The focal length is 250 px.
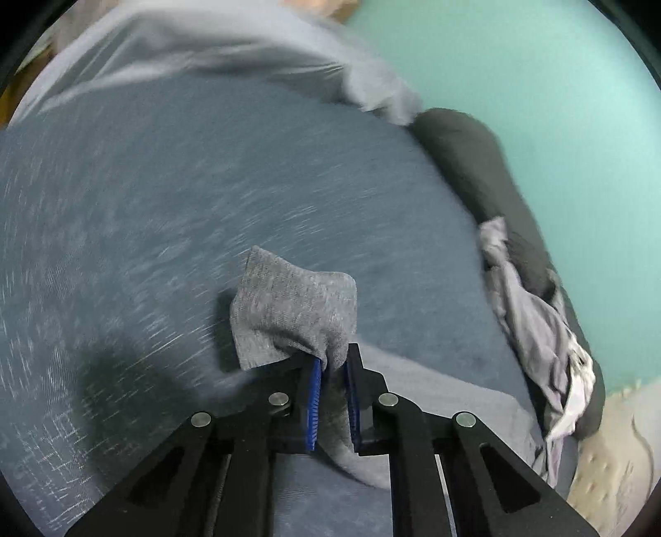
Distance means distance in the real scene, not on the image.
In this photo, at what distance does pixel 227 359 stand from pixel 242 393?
0.073 feet

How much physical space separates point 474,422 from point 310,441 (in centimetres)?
5.0

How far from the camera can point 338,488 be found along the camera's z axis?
130 mm

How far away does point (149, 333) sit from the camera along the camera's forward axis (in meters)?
0.116

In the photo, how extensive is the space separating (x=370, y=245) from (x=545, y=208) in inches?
37.36

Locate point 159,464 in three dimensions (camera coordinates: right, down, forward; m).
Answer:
(-0.047, 0.049, 0.043)

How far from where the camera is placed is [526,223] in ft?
2.070

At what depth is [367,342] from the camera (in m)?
0.205

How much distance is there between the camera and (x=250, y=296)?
125 millimetres

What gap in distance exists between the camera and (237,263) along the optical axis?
0.166 m

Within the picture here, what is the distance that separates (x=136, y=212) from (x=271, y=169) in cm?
13.6

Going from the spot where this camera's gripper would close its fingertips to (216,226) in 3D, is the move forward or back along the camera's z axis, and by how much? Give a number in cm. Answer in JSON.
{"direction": "forward", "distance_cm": 3.6}

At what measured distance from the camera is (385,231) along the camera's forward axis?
0.305 m

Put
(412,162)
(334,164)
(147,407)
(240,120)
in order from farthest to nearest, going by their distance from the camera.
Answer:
(412,162) → (334,164) → (240,120) → (147,407)

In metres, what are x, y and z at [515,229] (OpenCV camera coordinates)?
(0.535, -0.154, 0.596)

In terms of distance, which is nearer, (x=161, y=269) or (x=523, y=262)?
(x=161, y=269)

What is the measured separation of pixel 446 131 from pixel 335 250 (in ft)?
1.883

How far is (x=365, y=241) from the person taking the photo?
0.874 feet

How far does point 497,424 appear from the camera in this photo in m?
0.283

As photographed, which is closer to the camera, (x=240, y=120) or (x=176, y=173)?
(x=176, y=173)

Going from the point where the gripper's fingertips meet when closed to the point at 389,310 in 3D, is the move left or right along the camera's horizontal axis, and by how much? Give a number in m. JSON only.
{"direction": "right", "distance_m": 0.055}

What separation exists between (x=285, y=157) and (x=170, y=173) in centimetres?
12.6

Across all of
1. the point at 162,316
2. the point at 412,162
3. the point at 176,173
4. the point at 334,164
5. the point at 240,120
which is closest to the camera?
the point at 162,316

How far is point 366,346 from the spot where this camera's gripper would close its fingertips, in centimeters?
7.9

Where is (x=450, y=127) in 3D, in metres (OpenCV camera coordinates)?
(0.313, -0.414, 0.537)

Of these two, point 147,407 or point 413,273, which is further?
point 413,273

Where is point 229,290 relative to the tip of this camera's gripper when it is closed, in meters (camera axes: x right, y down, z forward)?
(-0.066, -0.029, 0.026)
